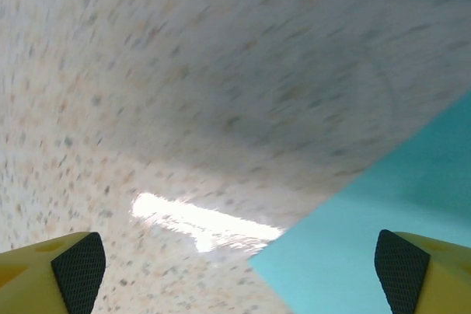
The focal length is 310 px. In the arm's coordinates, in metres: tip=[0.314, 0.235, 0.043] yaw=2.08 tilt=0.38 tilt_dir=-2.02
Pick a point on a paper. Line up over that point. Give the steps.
Paper: at (406, 225)
Where the gripper would land: (258, 205)
Offset right in the image ≈ 0.056 m
Offset up in the image ≈ -0.004 m
Image right, in the arm's axes = (cos(yaw), sin(yaw)) = (cos(2.08), sin(2.08)) = (-0.487, 0.873)
Image up, in the arm's axes = (-sin(yaw), cos(yaw)) = (-0.873, -0.487)
Move = offset right · image right + offset up · image up = 0.056 · (-0.487, 0.873) + (-0.004) · (-0.873, -0.487) = (-0.024, 0.051) m
Target = tip + move = (0.314, 0.235) + (-0.024, 0.051) = (0.290, 0.286) m
Distance to move = √((-0.024)² + 0.051²) = 0.056 m
Lined up before the move (within 0.02 m)? 0.056 ≥ 0.02, so no
